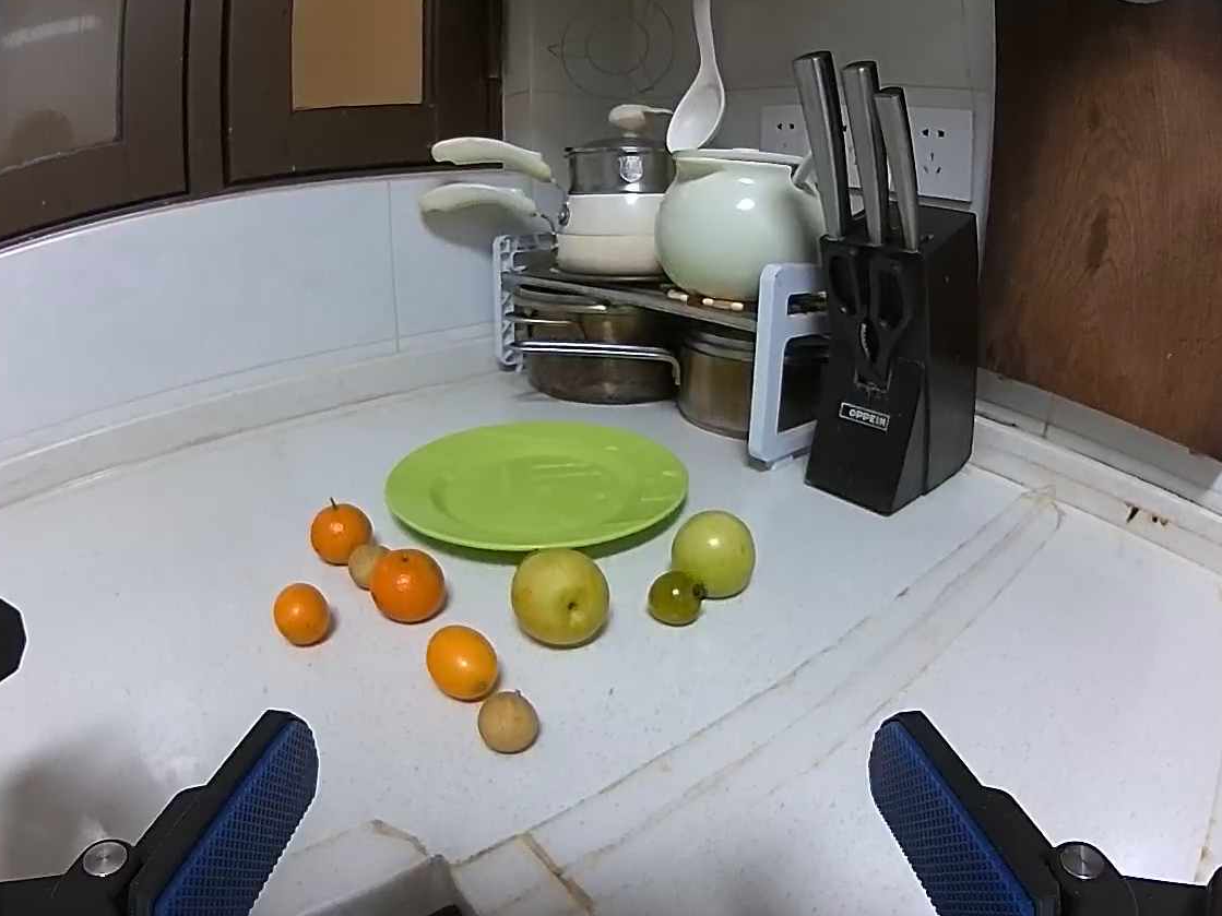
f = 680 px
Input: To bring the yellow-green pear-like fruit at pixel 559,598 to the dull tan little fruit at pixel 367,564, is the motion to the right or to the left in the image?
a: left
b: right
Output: a: left
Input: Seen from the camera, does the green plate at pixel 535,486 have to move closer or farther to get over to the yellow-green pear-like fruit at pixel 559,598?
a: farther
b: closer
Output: b: closer
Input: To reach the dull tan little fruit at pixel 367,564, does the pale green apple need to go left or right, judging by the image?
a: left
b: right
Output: a: left
